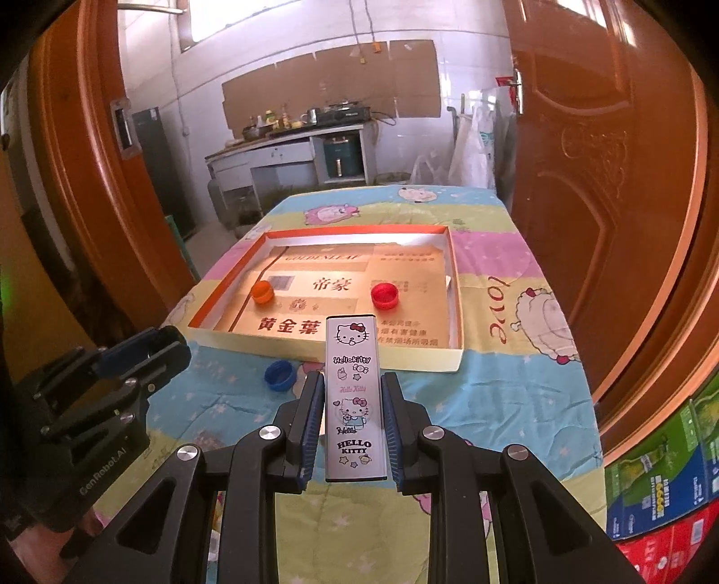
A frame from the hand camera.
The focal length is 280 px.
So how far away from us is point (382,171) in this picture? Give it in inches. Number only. 77.5
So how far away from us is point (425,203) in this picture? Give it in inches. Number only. 21.2
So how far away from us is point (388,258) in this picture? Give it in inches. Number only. 14.8
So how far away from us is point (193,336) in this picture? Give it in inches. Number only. 11.6
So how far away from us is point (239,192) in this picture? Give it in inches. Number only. 75.6
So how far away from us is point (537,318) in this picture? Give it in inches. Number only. 10.4
